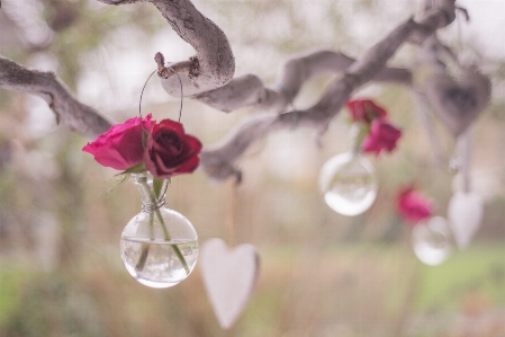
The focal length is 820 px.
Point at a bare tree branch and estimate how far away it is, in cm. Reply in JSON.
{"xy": [289, 82], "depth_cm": 99.1}
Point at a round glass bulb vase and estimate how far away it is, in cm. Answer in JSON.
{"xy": [158, 240], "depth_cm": 77.2}
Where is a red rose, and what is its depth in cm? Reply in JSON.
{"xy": [120, 144], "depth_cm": 72.6}
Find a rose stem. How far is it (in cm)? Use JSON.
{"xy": [164, 232], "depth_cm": 77.7}
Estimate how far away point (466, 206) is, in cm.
129.9
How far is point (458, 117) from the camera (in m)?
1.08
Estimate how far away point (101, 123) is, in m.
0.85
